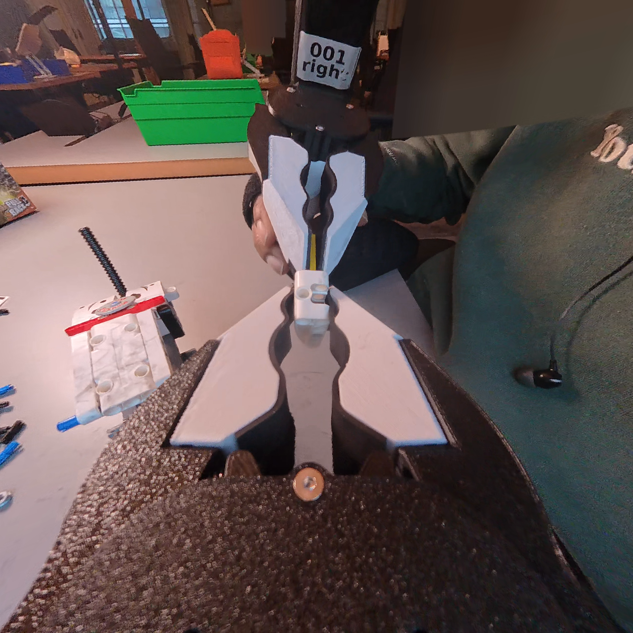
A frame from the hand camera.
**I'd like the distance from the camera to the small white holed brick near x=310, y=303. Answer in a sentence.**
From where the picture was taken, the small white holed brick near x=310, y=303 is about 11.3 cm away.

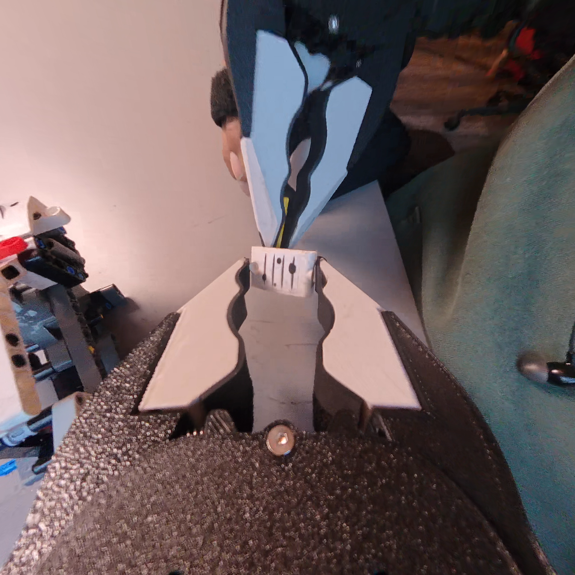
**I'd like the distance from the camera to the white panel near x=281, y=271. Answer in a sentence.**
From where the picture was taken, the white panel near x=281, y=271 is about 13.2 cm away.

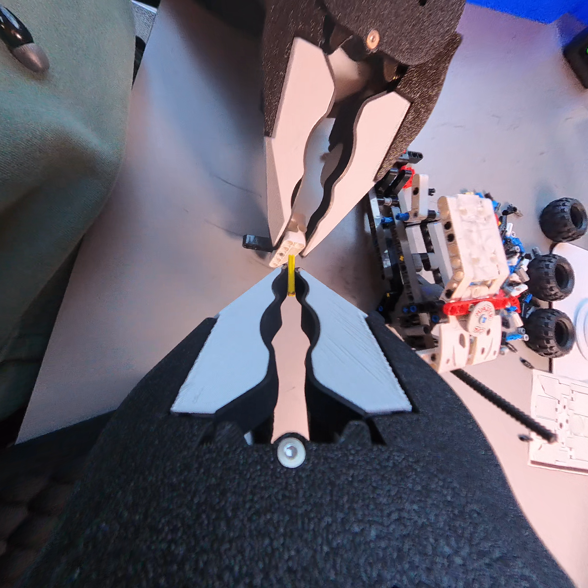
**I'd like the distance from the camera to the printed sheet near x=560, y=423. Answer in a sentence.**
From where the picture was taken, the printed sheet near x=560, y=423 is about 29.3 cm away.

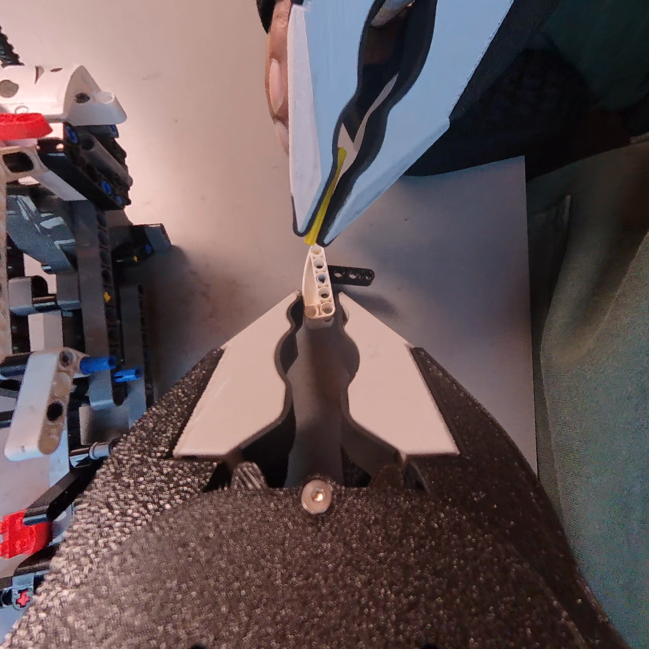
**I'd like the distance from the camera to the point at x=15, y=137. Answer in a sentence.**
From where the picture was taken, the point at x=15, y=137 is about 7.9 cm away.

